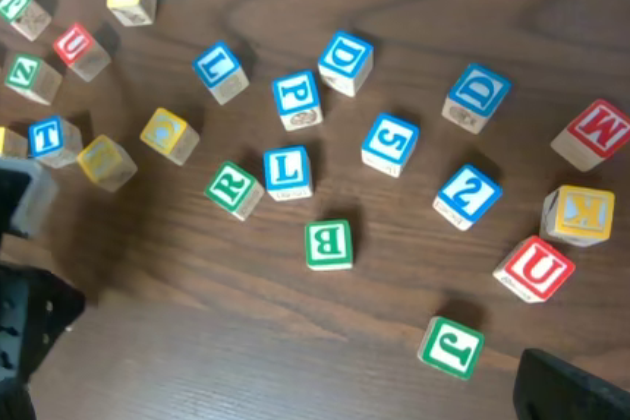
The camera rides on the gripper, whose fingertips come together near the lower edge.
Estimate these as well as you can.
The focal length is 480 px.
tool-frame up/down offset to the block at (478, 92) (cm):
up 2
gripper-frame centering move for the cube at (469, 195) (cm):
right 14, down 4
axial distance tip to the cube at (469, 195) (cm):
22
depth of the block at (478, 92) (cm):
32
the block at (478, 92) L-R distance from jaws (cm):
right 15
